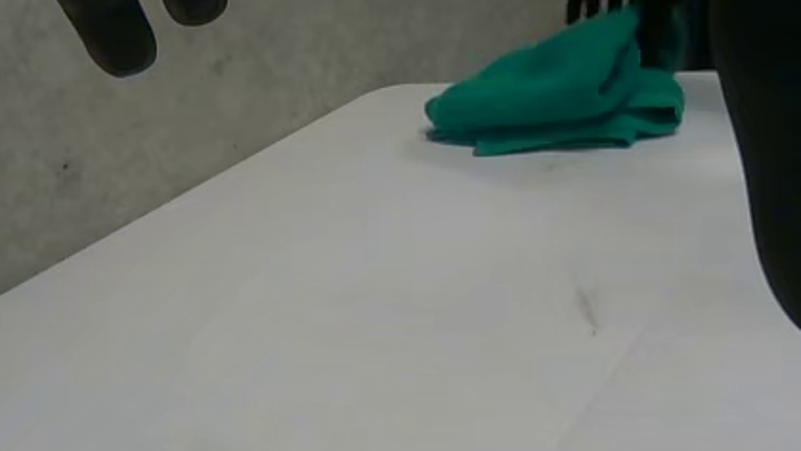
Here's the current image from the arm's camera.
### length the green cloth please
Measure in m.
0.224 m

